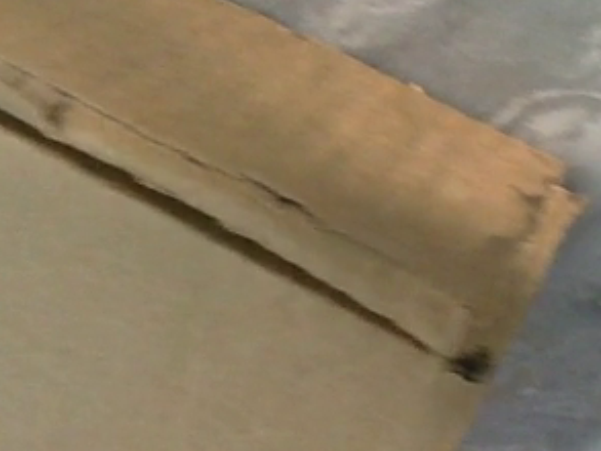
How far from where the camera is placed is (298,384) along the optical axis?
0.12 m

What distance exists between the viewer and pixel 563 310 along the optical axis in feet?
0.50

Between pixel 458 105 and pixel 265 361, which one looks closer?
pixel 265 361

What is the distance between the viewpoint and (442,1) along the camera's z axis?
5.26 inches

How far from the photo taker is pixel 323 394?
4.49 inches

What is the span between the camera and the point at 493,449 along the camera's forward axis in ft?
0.59

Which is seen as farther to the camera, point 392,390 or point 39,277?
point 39,277

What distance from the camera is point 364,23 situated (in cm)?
14.2

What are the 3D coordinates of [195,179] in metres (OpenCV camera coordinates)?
(-0.013, -0.006, 0.106)

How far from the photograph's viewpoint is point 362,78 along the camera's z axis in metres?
0.14

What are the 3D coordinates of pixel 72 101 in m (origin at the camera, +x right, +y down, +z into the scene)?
(-0.030, -0.016, 0.111)

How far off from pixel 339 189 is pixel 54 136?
39 mm

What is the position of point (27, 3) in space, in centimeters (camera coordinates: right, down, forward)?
(-4.0, -3.3, 12.7)

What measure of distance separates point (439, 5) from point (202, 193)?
56mm

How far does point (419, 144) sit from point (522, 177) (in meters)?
0.02

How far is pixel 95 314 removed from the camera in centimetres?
12.8

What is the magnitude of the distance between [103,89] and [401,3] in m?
0.05

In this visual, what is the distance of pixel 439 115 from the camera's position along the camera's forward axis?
0.456 feet

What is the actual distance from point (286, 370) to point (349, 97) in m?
0.05
